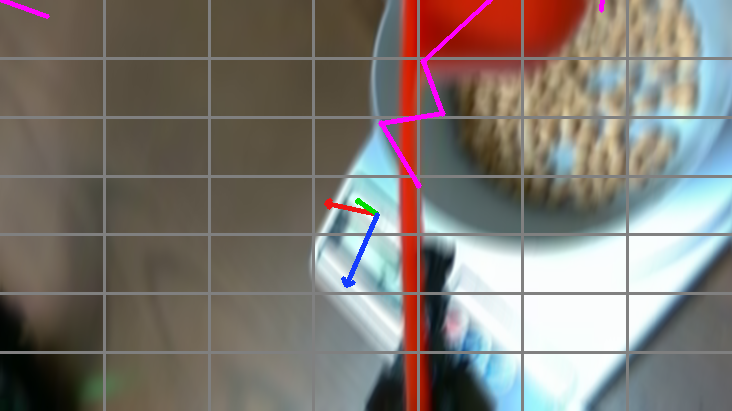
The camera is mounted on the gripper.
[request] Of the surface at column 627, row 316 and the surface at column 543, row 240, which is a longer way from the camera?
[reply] The surface at column 627, row 316
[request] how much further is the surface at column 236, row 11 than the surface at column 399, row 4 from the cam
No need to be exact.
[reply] 7 inches
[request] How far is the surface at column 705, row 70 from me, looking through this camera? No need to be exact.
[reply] 7 inches
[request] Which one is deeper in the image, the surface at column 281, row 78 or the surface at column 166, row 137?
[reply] The surface at column 166, row 137
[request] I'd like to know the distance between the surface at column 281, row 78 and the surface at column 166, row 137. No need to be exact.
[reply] 4 inches
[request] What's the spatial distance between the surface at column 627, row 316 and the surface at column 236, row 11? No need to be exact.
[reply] 12 inches
